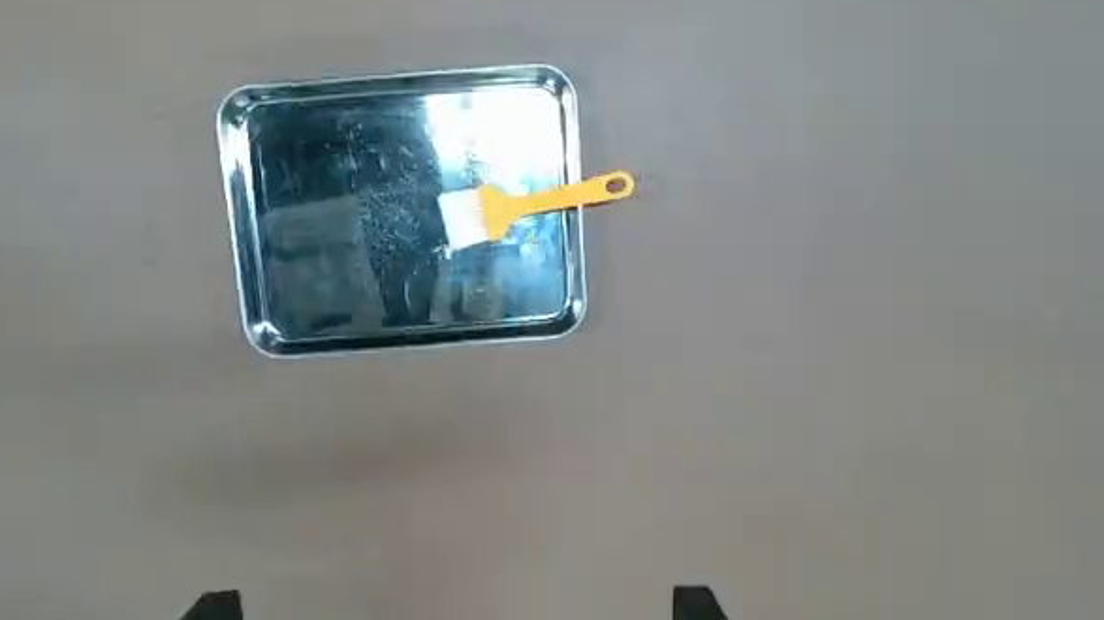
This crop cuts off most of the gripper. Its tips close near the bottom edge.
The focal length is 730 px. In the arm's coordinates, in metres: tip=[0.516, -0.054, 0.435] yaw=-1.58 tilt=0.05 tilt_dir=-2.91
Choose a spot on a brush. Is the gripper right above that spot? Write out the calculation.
Brush: pixel (478, 213)
Where the gripper would land: (489, 318)
Offset right in the image ≈ -0.008 m
Offset up in the image ≈ 0.083 m
Image right, in the arm's axes = (cos(yaw), sin(yaw)) = (cos(-1.58), sin(-1.58)) = (-0.009, -1.000)
Image up, in the arm's axes = (-sin(yaw), cos(yaw)) = (1.000, -0.009)
Move = offset right × image right + offset up × image up = -0.008 × (-0.009, -1.000) + 0.083 × (1.000, -0.009) = (0.083, 0.007) m
Target = tip + move = (0.516, -0.054) + (0.083, 0.007) = (0.599, -0.047) m
Distance to move = √(0.083² + 0.007²) = 0.083 m
Lined up (within 0.02 m)? 0.083 ≥ 0.02, so no
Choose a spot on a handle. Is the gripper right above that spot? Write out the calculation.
Handle: pixel (617, 185)
Where the gripper would land: (489, 318)
Offset right in the image ≈ 0.098 m
Offset up in the image ≈ 0.103 m
Image right, in the arm's axes = (cos(yaw), sin(yaw)) = (cos(-1.58), sin(-1.58)) = (-0.009, -1.000)
Image up, in the arm's axes = (-sin(yaw), cos(yaw)) = (1.000, -0.009)
Move = offset right × image right + offset up × image up = 0.098 × (-0.009, -1.000) + 0.103 × (1.000, -0.009) = (0.102, -0.099) m
Target = tip + move = (0.516, -0.054) + (0.102, -0.099) = (0.618, -0.153) m
Distance to move = √(0.102² + (-0.099)²) = 0.142 m
Lined up (within 0.02 m)? 0.142 ≥ 0.02, so no
